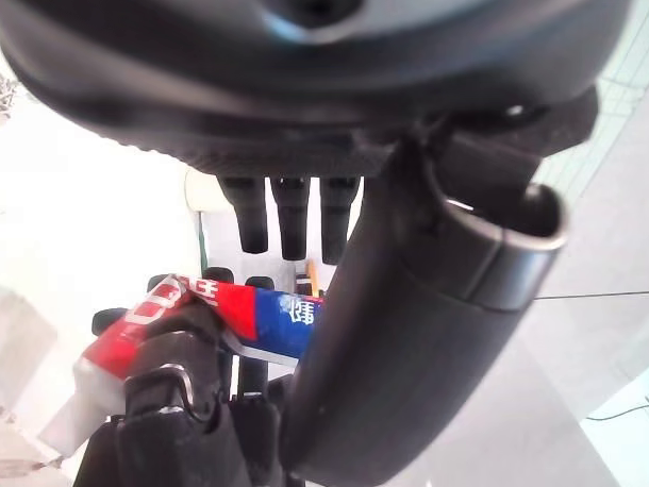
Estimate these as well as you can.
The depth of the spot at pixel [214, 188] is fifty-seven centimetres.
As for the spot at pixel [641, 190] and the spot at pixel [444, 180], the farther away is the spot at pixel [641, 190].
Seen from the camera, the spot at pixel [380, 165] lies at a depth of seven centimetres.
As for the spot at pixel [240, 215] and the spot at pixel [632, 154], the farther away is the spot at pixel [632, 154].
